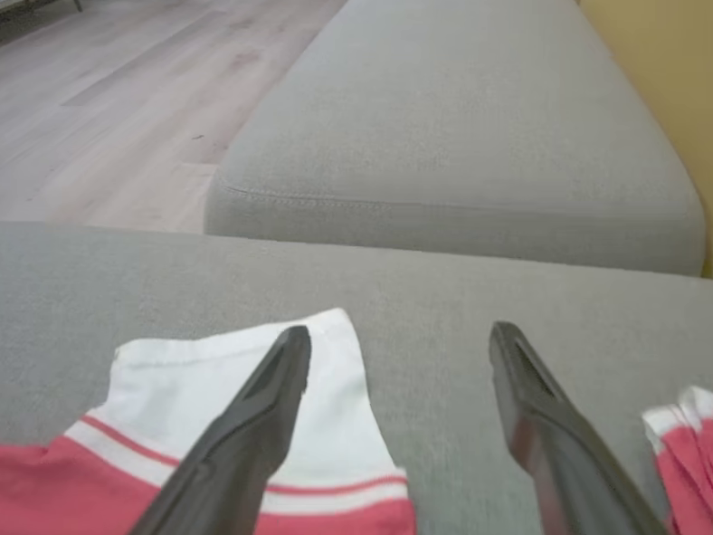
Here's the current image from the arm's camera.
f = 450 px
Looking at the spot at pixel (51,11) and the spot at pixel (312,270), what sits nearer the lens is the spot at pixel (312,270).
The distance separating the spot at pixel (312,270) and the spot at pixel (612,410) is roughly 8.3 inches.
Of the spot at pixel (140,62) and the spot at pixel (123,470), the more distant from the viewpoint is the spot at pixel (140,62).
